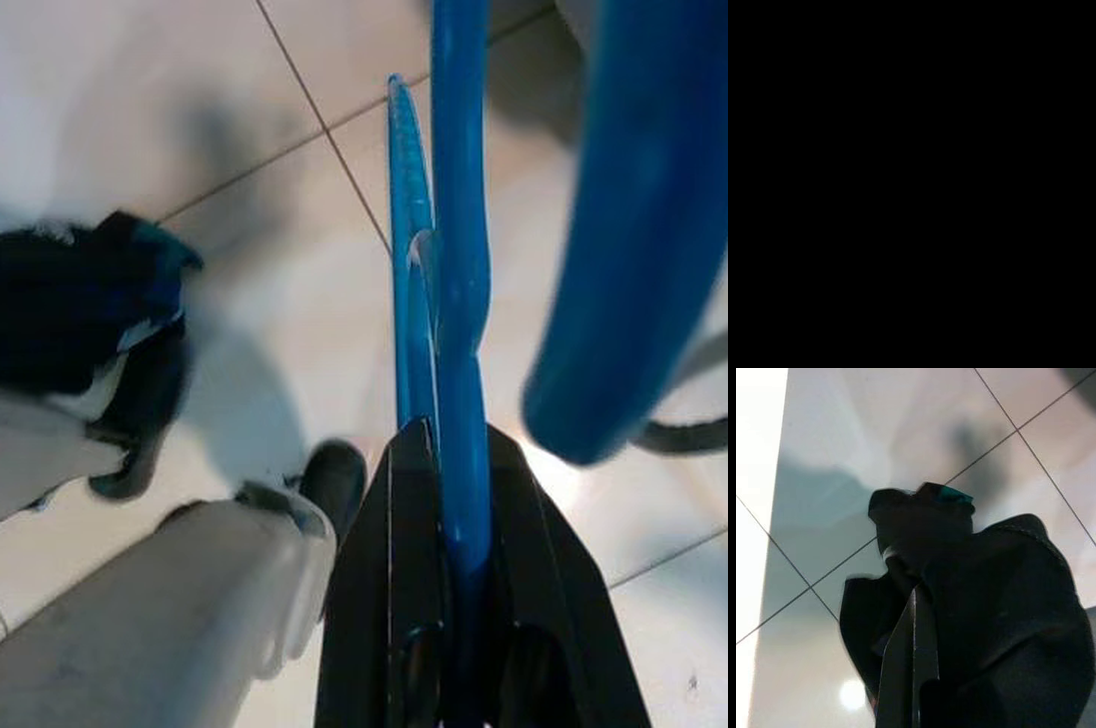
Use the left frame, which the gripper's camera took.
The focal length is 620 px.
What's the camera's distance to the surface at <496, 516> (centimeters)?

7.3 cm

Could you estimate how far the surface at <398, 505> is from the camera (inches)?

3.0 in

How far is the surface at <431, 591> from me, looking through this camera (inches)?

2.6 in

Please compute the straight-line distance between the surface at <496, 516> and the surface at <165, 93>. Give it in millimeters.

687 mm

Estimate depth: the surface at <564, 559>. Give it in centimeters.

6.9 cm

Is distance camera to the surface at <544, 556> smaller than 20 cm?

yes

